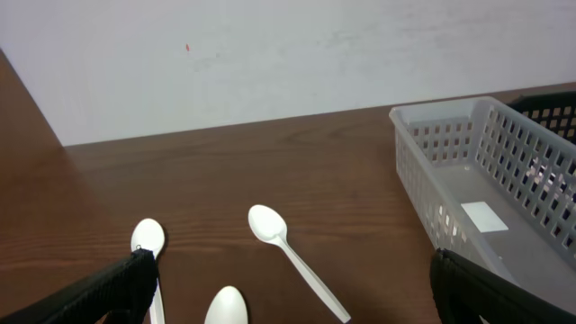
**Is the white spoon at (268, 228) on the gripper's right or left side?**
Left.

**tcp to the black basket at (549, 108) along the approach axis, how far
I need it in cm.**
27.0 cm.

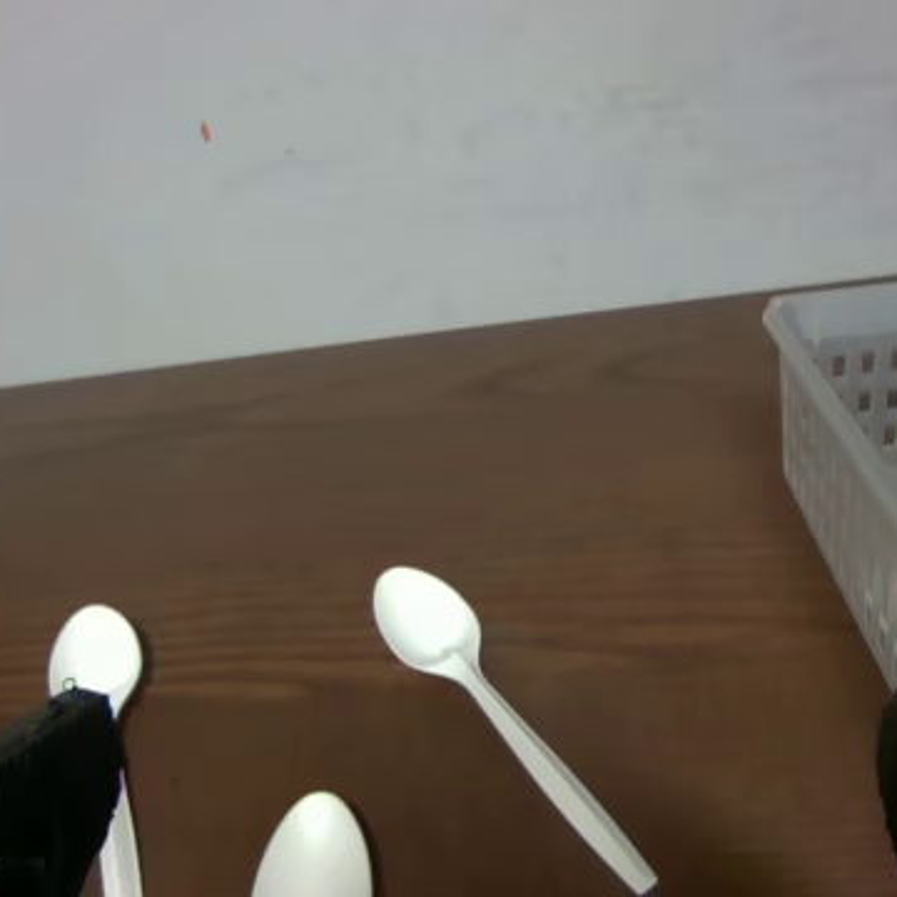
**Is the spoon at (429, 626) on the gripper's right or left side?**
Left.

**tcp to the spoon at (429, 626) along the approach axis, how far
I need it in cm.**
19.4 cm.

